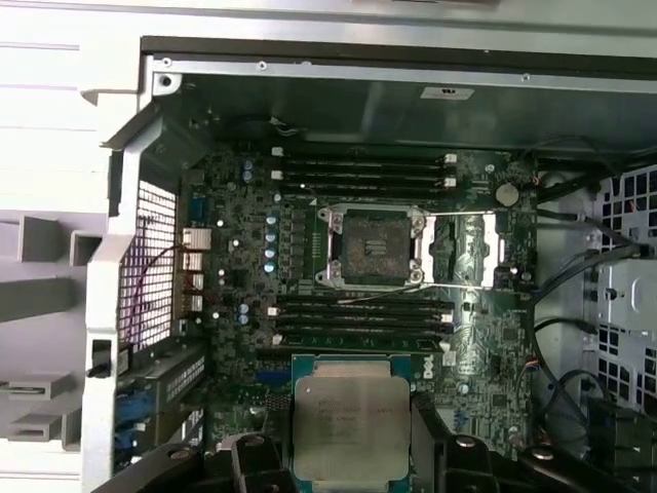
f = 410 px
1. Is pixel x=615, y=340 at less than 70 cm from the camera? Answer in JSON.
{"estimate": true}
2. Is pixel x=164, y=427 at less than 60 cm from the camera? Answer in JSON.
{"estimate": true}
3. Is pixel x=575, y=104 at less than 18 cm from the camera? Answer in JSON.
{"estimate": false}
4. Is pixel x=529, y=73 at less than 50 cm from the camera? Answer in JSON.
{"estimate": true}
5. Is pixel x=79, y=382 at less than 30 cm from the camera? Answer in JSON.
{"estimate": false}
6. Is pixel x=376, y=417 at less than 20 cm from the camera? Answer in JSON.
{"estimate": true}
